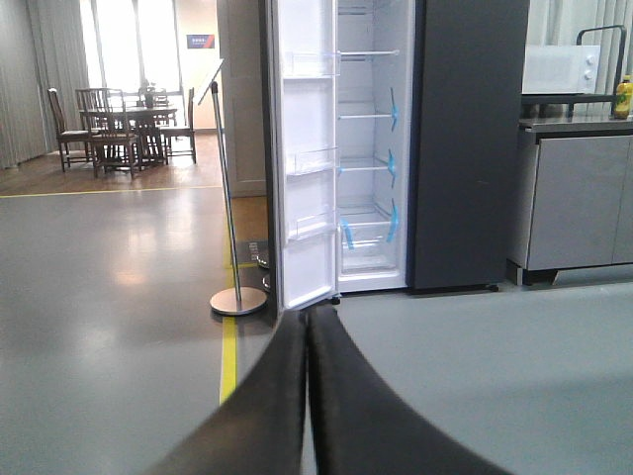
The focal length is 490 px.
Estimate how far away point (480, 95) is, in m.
2.142
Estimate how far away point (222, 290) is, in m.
2.491
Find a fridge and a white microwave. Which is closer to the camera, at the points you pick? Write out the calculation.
Fridge: pixel (465, 148), depth: about 219.9 cm
White microwave: pixel (556, 69), depth: about 245.4 cm
Depths: 219.9 < 245.4
Answer: fridge
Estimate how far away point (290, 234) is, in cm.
198.1
